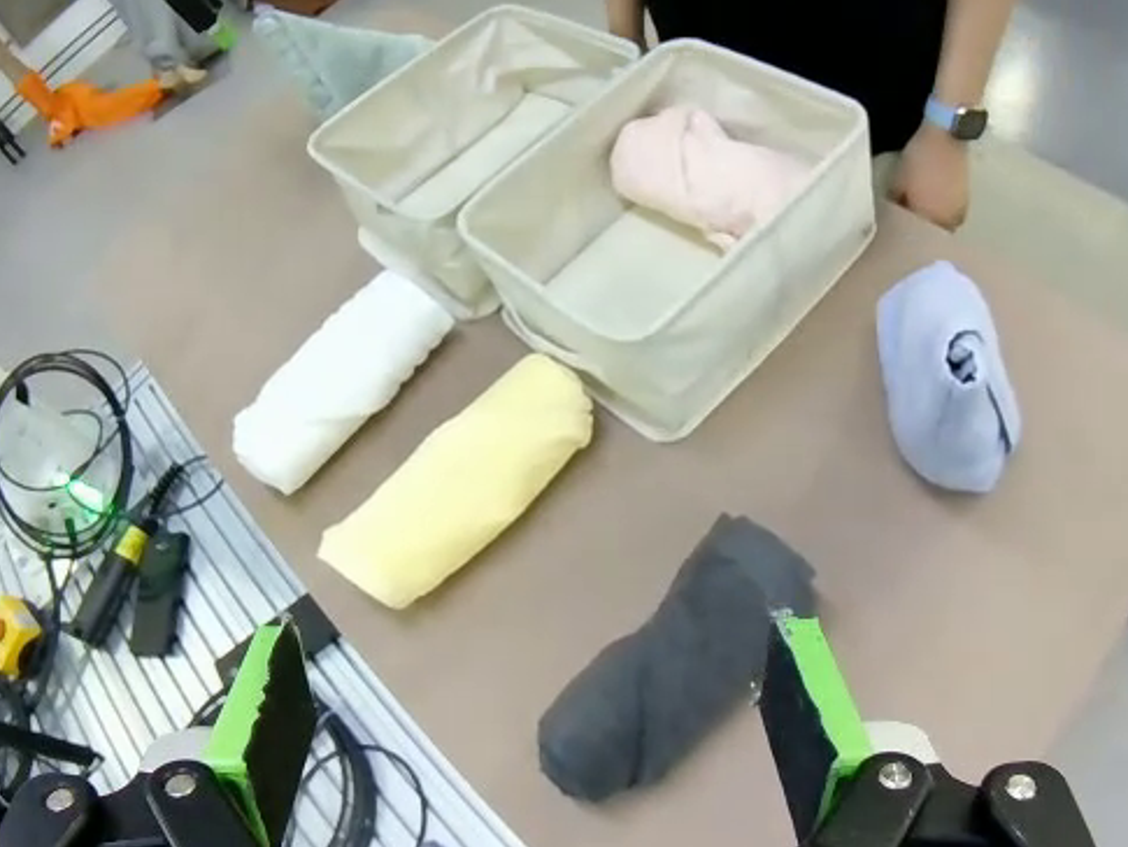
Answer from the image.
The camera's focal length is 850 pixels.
**What's the overall length of the white roll at x=382, y=336?
A) 32.7 centimetres B) 21.4 centimetres C) 14.0 centimetres D) 50.0 centimetres**
B) 21.4 centimetres

**Give me the width of the white roll at x=382, y=336, please.
A) 4.9 centimetres B) 8.7 centimetres C) 15.4 centimetres**
B) 8.7 centimetres

**I'm trying to tell which is farther from the camera, the white roll at x=382, y=336 or the light blue towel at x=950, y=396.
A) the light blue towel B) the white roll**
B) the white roll

